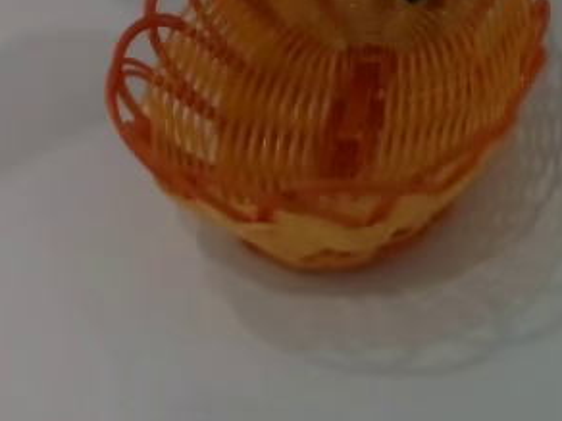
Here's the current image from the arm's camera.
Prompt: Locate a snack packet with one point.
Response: I'd need a view that shows the snack packet, and this one doesn't.

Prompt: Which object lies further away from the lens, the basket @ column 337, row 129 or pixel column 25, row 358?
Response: the basket @ column 337, row 129

